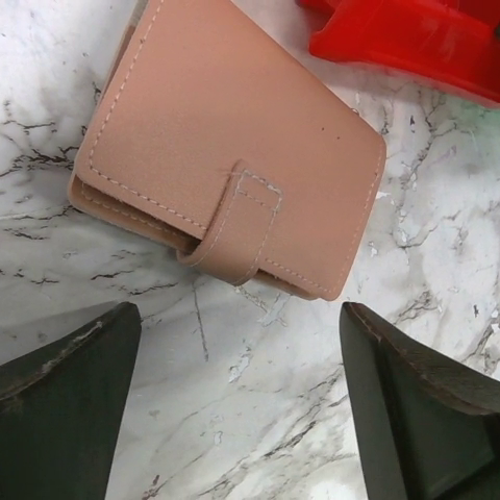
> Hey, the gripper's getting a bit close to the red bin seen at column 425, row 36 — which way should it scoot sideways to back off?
left
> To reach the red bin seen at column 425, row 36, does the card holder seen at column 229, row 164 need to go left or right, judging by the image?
right
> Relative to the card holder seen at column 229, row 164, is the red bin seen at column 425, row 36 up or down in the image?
up
